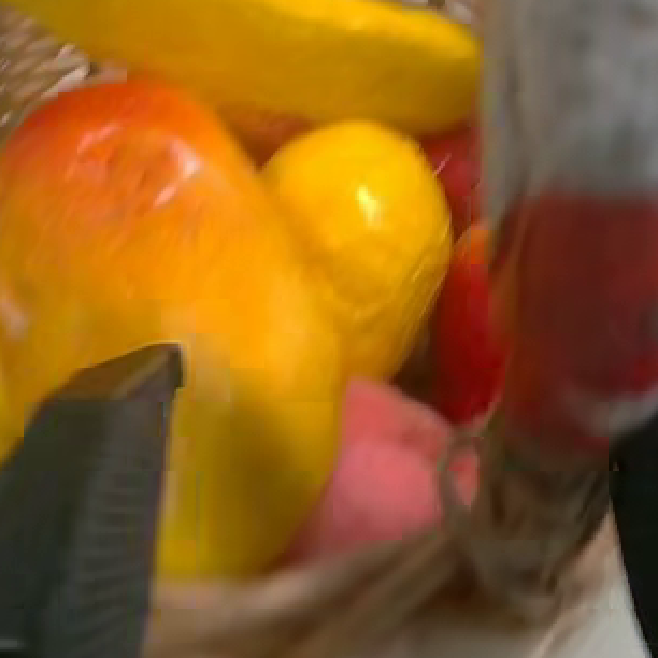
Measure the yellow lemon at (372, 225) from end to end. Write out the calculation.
Physical span ≈ 5.3 cm
Edge pixels: (328, 128), (422, 333)
Apparent span = √((422 - 328)² + (333 - 128)²) = 226 px
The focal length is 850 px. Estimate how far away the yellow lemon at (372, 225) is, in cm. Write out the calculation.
Distance = focal length · physical span / apparent span = 850 · 5.3 / 226 = 19.9 cm
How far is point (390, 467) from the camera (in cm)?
16.1
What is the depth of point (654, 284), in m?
0.069
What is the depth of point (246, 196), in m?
0.168
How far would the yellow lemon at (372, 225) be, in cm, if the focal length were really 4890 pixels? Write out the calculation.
Distance = focal length · physical span / apparent span = 4890 · 5.3 / 226 = 114.7 cm
